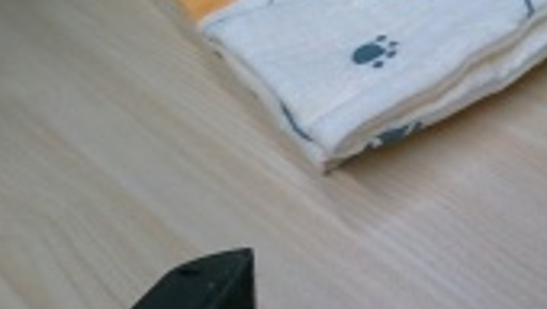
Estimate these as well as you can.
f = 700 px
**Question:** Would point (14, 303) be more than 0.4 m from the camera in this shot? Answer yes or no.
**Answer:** No.

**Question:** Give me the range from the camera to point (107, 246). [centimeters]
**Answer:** Roughly 20.2 cm.

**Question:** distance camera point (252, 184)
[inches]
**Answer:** Somewhere near 8.0 in.

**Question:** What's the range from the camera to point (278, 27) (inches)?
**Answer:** About 9.1 in from the camera.

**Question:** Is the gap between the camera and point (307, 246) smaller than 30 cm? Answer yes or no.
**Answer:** Yes.

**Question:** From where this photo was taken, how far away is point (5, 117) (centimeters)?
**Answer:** Around 26.1 cm.

